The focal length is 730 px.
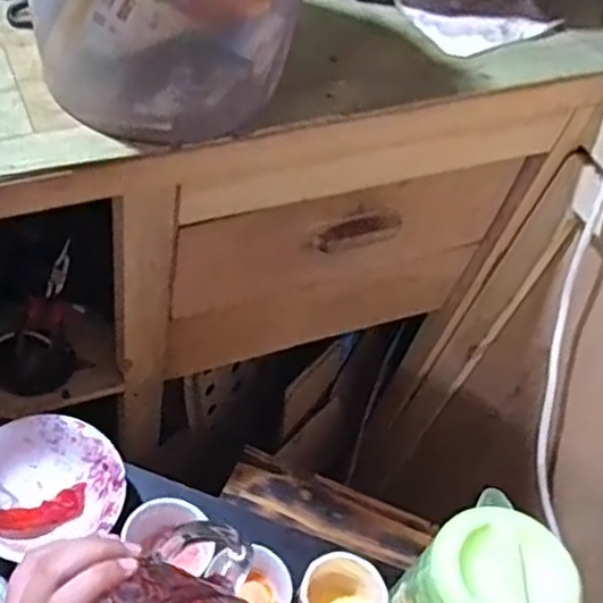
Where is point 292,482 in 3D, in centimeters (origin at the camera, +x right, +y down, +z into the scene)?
(-1.3, 22.5, 88.6)

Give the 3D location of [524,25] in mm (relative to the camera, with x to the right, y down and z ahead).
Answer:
(205, -255, 813)

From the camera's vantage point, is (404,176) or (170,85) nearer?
(170,85)

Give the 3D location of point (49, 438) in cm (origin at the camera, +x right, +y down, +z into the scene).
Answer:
(-25.5, 13.8, 70.0)

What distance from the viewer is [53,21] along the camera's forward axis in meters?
0.571

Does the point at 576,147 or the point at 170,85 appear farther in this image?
the point at 576,147

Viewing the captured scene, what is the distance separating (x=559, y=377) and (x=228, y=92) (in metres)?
0.532

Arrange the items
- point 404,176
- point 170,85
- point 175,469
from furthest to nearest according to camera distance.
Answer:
point 175,469, point 404,176, point 170,85

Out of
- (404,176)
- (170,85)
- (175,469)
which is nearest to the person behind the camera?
(170,85)

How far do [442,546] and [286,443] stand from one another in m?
0.475

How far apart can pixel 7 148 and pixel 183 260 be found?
0.659ft

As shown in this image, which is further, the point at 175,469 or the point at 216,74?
the point at 175,469

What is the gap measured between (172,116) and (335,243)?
0.835ft

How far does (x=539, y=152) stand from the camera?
2.811ft

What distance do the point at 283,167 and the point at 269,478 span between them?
15.04 inches

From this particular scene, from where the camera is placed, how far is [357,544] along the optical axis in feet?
2.835

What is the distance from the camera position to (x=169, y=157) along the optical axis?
634 mm

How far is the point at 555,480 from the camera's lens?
93.9 centimetres

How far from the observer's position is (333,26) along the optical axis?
2.425 ft

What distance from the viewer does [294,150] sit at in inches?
27.03

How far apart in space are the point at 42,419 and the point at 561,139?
23.77 inches

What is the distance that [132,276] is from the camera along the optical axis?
71.7 cm

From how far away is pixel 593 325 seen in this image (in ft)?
2.918
